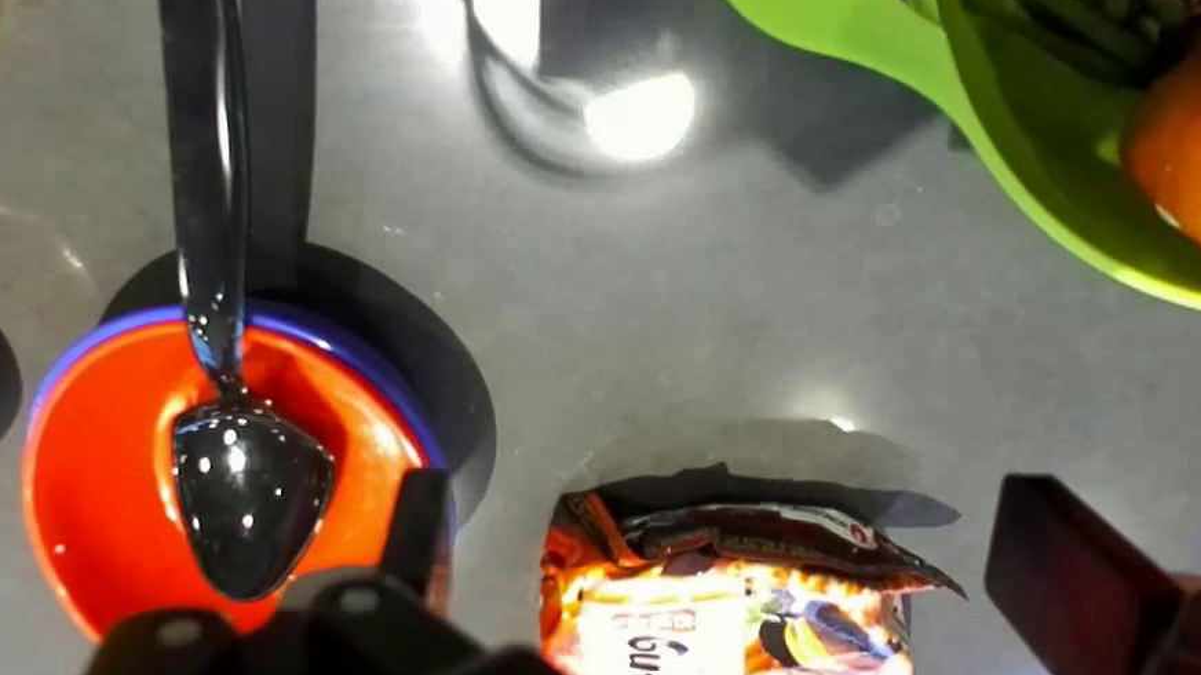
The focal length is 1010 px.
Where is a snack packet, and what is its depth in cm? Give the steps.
Location: (721, 604)
Edge pixels: (541, 611), (908, 632)
Size in the image = sqrt((908 - 541)^2 + (632 - 611)^2) = 368 px
Real size ≈ 12.1 cm
Distance = focal length * real size / size in the image = 1010 * 12.1 / 368 = 33.2 cm
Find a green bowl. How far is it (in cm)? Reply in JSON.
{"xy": [1039, 117], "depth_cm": 25.0}
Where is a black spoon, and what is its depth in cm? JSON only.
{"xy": [255, 473], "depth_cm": 32.1}
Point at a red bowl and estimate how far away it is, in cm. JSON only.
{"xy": [95, 475], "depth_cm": 33.6}
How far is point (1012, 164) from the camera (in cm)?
20.6
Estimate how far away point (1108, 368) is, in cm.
32.0
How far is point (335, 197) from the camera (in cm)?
31.4
